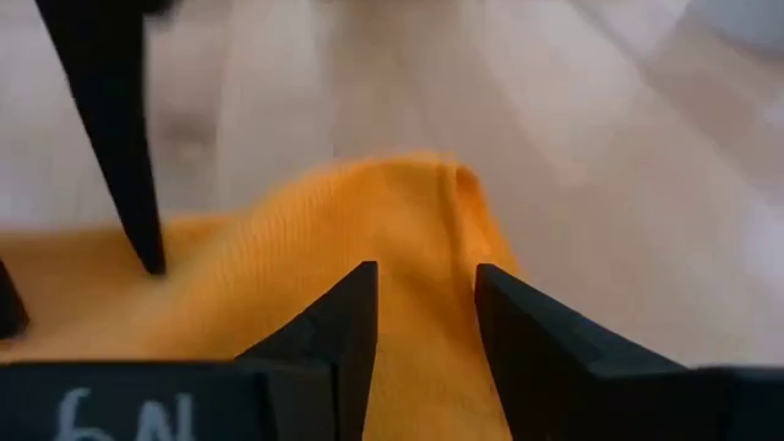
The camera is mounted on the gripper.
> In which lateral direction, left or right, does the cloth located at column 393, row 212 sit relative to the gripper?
The cloth located at column 393, row 212? left.
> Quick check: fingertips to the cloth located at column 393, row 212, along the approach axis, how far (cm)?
3.4 cm in the pointing direction.
